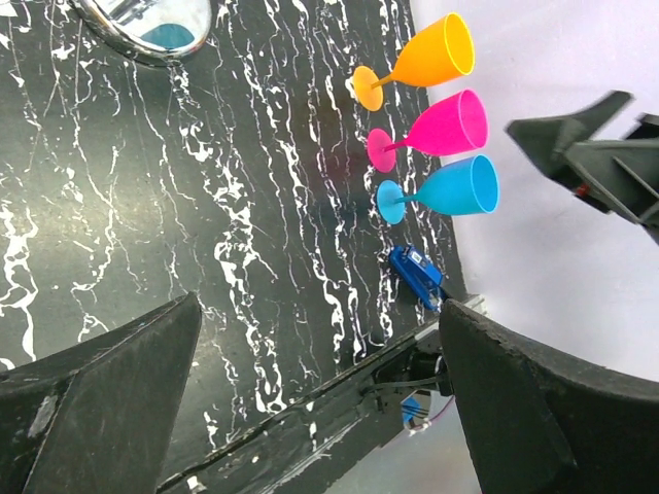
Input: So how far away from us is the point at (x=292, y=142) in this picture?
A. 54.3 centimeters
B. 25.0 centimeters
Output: A
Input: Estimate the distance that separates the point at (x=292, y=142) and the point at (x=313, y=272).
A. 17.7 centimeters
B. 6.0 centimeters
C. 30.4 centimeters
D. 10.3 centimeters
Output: A
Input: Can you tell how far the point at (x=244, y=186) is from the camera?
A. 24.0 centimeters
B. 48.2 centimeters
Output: B
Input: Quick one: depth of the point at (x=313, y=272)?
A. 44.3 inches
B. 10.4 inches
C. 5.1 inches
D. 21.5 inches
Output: D
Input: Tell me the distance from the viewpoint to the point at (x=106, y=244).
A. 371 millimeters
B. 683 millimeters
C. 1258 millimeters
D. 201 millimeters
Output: A
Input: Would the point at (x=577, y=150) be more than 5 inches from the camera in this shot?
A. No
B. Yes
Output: B
